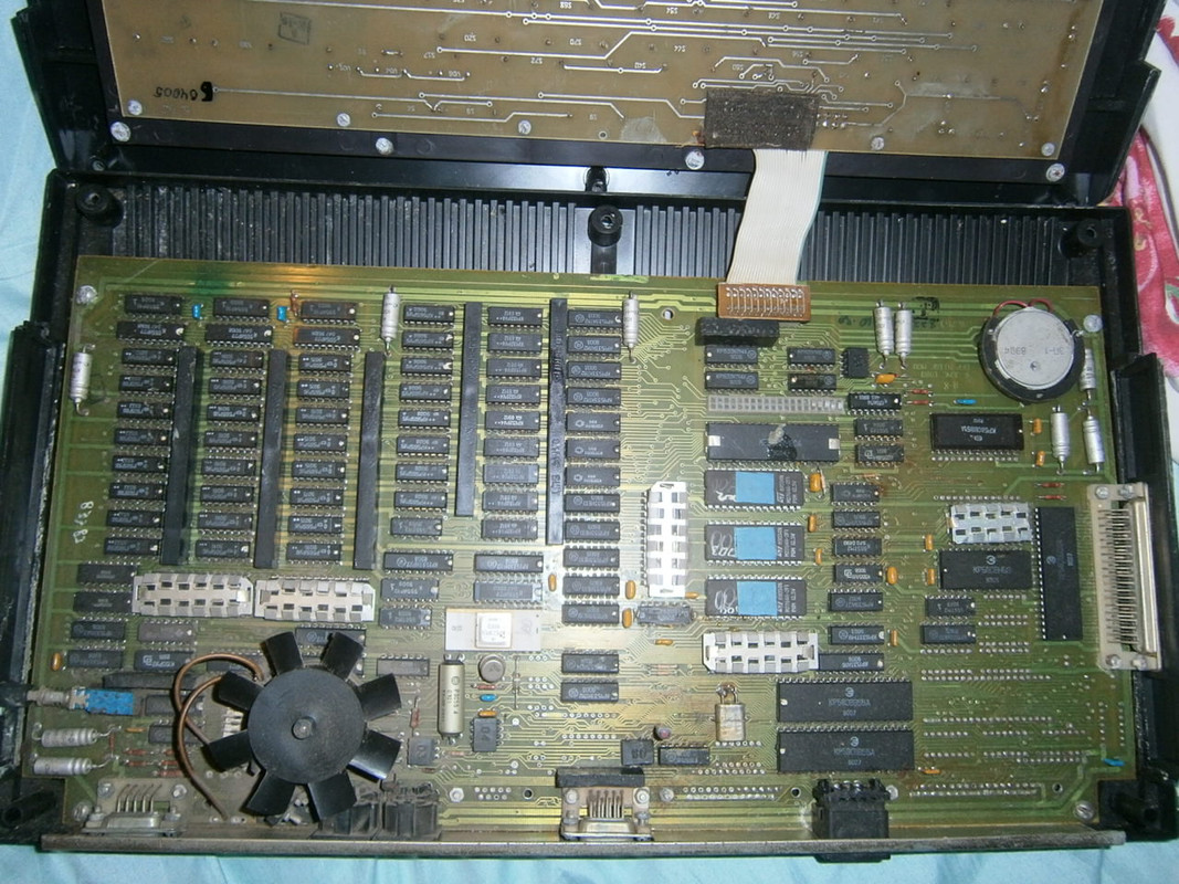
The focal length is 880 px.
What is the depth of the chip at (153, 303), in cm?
32.9
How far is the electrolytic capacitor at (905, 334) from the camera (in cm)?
34.0
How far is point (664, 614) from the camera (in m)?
0.32
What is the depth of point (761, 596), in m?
0.32
